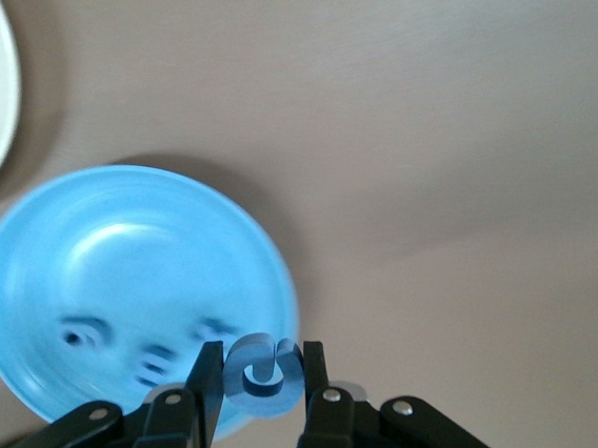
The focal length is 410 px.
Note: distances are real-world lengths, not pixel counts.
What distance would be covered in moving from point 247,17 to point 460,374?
11.39 inches

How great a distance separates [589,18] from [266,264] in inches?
9.67

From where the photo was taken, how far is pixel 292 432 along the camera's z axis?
1.039 ft

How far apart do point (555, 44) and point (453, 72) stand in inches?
2.51

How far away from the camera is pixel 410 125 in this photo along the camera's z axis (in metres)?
0.256

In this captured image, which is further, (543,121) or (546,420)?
(546,420)

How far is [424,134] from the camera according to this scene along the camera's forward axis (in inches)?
10.17

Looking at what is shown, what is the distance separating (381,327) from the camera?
29.5 cm

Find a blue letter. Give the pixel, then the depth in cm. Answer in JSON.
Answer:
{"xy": [262, 373], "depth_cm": 15.0}

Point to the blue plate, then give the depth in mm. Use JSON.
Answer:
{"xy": [127, 255], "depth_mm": 264}

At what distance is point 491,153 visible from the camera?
10.39 inches

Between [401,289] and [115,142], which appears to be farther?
[401,289]

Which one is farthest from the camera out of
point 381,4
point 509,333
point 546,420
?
point 546,420

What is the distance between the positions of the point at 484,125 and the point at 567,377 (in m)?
0.207

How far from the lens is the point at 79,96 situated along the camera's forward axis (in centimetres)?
24.1

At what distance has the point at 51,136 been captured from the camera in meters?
0.247

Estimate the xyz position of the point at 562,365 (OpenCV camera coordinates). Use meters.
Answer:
(0.199, 0.107, 0.312)

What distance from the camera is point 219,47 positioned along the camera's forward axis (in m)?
0.238

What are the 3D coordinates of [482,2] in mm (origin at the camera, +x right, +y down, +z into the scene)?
(109, -131, 239)
